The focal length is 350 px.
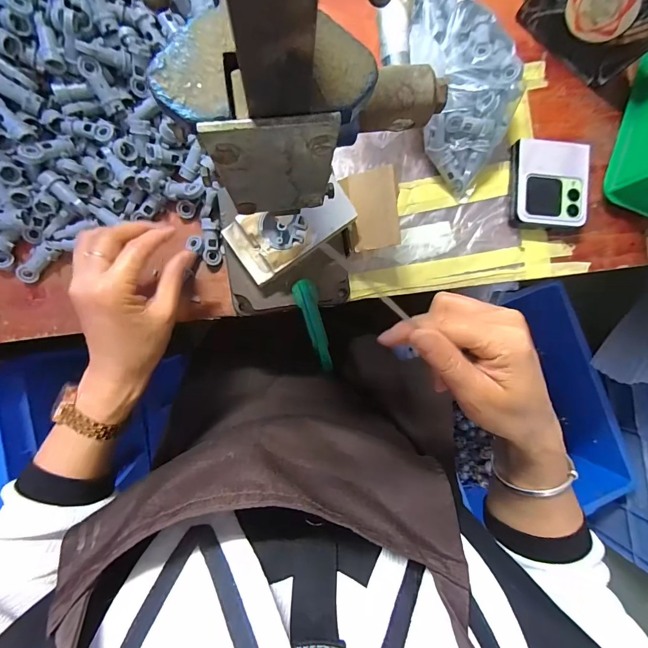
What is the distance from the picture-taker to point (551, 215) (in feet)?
1.229

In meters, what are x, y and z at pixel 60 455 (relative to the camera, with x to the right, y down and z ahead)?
(-0.206, 0.103, 0.277)

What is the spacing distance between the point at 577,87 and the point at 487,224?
19.7 centimetres

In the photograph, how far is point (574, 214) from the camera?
37.5 centimetres

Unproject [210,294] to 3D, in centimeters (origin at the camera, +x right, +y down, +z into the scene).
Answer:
(-11.3, -3.0, 35.4)

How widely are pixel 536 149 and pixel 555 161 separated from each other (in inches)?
0.96

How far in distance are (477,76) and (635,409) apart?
965mm

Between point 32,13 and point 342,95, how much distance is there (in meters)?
0.347

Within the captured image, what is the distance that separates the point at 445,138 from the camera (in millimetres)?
352

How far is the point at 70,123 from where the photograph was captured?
1.043 ft

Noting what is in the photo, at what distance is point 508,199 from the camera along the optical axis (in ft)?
1.272

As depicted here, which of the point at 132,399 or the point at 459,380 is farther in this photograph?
the point at 132,399

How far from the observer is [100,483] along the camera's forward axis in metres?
0.296

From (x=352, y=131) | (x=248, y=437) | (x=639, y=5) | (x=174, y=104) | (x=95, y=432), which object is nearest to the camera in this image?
(x=174, y=104)

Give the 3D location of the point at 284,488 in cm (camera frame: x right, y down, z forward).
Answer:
(-2.1, 8.6, 18.6)

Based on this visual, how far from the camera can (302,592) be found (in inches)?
7.40

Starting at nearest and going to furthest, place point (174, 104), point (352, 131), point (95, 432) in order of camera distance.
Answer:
point (174, 104)
point (352, 131)
point (95, 432)

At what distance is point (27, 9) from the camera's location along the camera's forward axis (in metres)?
0.291

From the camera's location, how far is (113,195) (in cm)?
33.5

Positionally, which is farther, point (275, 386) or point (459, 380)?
point (275, 386)

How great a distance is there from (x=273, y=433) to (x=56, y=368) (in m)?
0.296

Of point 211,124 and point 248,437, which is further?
point 248,437

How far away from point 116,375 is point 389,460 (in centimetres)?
21.8
